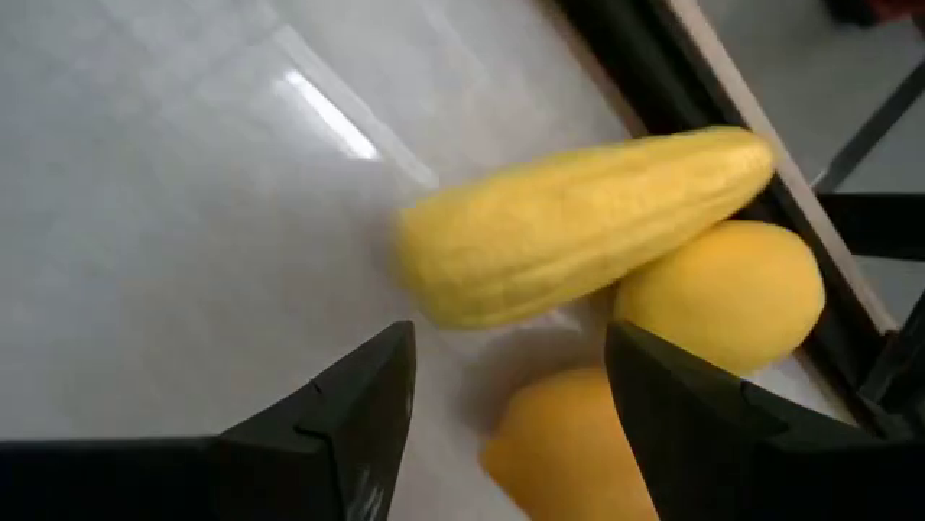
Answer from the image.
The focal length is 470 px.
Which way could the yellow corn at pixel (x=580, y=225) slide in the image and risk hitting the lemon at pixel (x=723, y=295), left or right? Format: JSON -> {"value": "right"}
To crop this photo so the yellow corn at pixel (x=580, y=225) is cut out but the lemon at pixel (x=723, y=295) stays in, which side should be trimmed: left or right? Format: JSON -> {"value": "left"}
